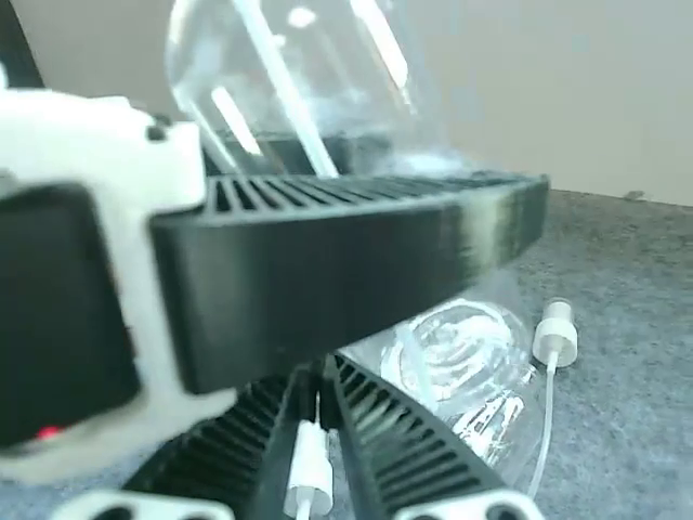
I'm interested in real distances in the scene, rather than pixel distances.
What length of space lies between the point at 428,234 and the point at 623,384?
0.24 metres

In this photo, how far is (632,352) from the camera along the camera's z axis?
0.27m

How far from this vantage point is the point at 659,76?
0.36m

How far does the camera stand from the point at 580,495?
0.21m

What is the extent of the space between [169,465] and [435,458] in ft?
0.15

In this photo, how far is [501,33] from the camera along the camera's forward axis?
384 mm

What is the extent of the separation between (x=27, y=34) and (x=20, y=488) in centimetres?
61.1

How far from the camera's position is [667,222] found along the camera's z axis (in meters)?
0.37

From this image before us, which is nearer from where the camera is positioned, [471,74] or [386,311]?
[386,311]

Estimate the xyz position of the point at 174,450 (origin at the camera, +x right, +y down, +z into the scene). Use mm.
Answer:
(-32, 33, 86)

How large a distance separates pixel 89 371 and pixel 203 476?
0.098ft

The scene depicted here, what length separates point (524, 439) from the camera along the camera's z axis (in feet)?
0.77

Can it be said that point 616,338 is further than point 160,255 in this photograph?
Yes

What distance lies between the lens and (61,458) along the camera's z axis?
6.4 cm

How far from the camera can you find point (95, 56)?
0.58m

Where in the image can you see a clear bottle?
(466,359)

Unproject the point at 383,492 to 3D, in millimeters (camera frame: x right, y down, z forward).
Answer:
(4, 37, 79)

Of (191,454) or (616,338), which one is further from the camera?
(616,338)
